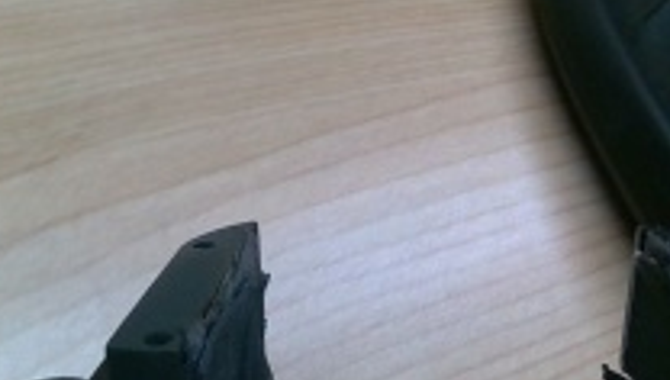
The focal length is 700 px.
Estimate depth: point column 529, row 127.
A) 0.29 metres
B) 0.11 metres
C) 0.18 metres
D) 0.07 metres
C)
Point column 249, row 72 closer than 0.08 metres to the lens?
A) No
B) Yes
A)
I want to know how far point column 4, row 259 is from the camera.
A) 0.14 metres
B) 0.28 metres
A)
